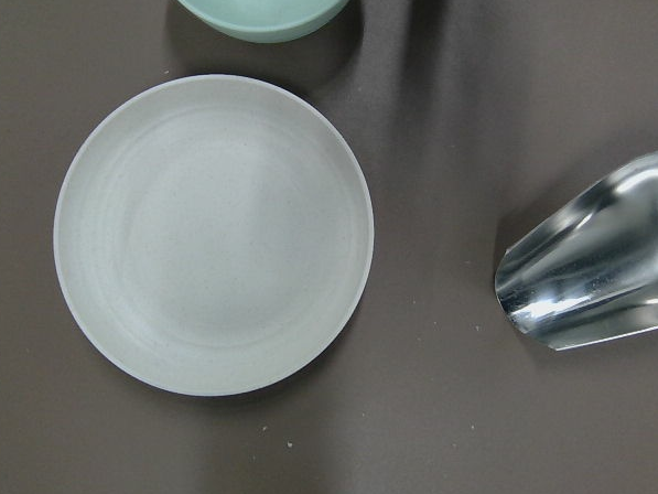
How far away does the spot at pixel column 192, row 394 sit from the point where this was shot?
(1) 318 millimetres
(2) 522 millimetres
(1)
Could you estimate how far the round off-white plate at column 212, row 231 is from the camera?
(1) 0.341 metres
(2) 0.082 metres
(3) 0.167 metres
(1)
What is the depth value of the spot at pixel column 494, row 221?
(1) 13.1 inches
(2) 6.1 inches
(1)
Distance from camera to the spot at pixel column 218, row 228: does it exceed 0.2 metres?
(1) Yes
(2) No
(1)
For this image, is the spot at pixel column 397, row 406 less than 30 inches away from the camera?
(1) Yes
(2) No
(1)
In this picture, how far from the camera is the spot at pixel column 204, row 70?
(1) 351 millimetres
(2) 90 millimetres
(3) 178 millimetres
(1)
